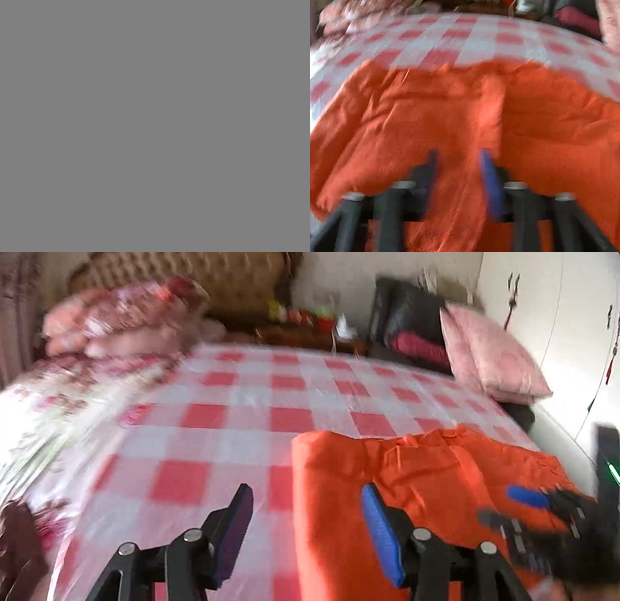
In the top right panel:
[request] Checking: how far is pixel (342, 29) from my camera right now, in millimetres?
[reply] Approx. 1129 mm
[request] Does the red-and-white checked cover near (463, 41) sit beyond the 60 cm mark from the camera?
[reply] No
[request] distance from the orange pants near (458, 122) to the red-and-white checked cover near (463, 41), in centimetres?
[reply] Approx. 21.3 cm
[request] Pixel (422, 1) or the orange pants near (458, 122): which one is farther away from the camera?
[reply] Pixel (422, 1)
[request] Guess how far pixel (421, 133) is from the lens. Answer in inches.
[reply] Approx. 6.3 in
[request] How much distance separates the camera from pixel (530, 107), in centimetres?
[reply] Approx. 17.5 cm
